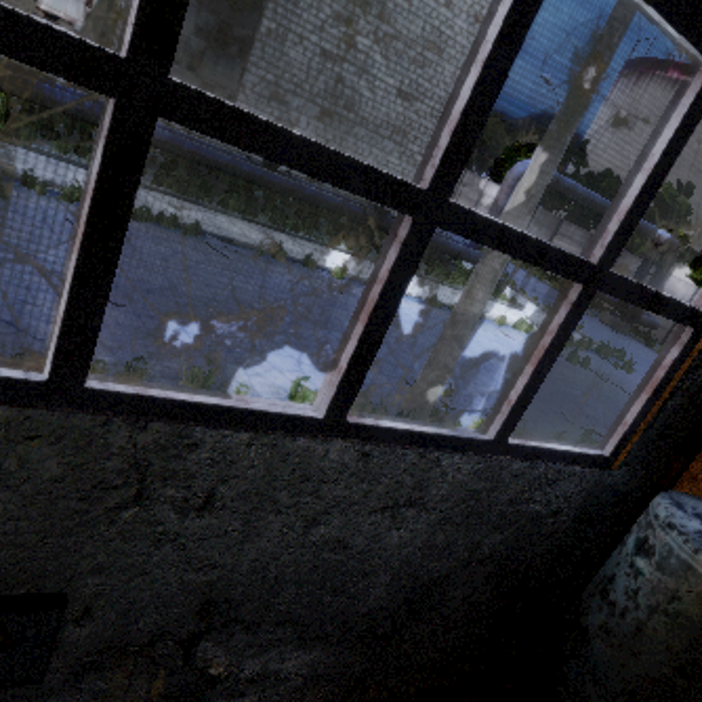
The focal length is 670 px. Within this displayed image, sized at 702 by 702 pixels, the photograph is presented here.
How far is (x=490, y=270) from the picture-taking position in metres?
11.1

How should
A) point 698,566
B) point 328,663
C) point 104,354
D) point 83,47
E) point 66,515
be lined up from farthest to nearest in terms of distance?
1. point 104,354
2. point 328,663
3. point 698,566
4. point 66,515
5. point 83,47

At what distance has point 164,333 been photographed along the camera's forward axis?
1100 cm

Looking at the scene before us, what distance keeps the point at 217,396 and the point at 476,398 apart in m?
12.3

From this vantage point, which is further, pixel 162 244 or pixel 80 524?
pixel 162 244

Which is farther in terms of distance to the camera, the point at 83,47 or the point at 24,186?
the point at 24,186

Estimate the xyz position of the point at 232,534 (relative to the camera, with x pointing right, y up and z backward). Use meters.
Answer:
(-0.63, -0.99, -3.47)

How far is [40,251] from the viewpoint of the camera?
12.0 m

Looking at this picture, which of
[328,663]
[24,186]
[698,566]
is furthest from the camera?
[24,186]

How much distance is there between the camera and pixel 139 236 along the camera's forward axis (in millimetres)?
15266

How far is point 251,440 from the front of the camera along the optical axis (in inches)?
127

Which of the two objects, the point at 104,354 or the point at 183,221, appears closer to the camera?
the point at 104,354

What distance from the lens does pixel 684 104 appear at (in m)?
3.64

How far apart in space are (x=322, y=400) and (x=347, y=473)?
19.2 inches

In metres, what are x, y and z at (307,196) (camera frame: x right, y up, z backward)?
(-1.49, 5.12, -24.49)

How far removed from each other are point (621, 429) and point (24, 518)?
4.02 metres

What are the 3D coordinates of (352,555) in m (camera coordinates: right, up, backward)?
(0.00, -1.29, -4.04)

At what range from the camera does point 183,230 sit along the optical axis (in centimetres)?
1683

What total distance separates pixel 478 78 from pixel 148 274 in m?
11.2

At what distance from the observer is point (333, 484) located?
365 centimetres

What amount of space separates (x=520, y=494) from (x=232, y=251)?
45.8ft

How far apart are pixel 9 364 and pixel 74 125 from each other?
22.3 metres

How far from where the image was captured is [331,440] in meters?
3.50
